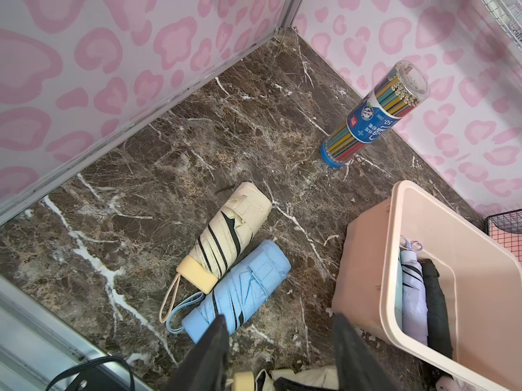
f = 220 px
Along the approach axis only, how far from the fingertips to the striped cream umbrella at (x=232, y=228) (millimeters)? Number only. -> 203
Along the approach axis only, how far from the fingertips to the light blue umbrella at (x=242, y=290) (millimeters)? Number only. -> 152
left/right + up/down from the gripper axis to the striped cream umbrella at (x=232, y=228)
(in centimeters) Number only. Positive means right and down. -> (-6.8, 9.0)
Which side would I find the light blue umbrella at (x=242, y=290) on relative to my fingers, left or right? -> left
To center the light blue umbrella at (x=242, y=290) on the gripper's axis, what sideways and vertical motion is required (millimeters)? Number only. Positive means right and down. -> (-51, 148)
